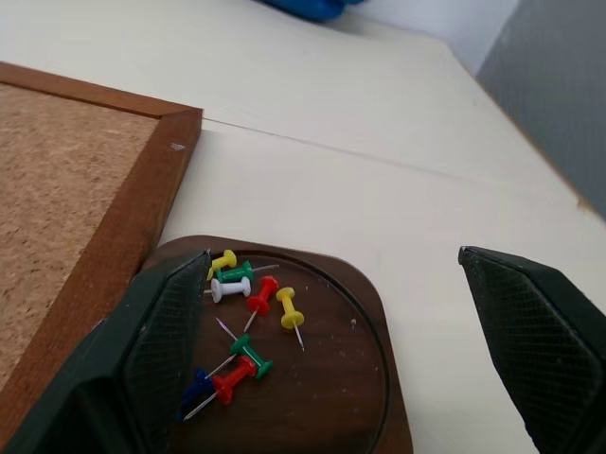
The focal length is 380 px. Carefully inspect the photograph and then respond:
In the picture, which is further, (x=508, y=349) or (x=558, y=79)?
(x=558, y=79)

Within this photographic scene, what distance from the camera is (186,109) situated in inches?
7.98

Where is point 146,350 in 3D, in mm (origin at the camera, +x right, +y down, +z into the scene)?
(-25, 21, 61)

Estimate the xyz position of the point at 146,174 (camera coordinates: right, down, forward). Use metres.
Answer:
(-0.065, -0.022, 0.159)

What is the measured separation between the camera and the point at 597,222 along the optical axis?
0.269 m

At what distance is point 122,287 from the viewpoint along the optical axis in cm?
11.8

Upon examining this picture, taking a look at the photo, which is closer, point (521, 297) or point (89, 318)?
point (521, 297)

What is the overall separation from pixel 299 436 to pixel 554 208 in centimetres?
25.5

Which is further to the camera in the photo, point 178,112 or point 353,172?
point 353,172

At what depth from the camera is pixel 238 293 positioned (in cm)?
13.6

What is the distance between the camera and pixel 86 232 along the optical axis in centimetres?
13.2

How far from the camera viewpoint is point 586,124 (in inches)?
17.21

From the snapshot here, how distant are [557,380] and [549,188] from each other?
277mm

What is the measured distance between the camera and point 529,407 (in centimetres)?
7.2

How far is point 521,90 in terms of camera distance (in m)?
0.534

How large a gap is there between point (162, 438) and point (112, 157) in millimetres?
132

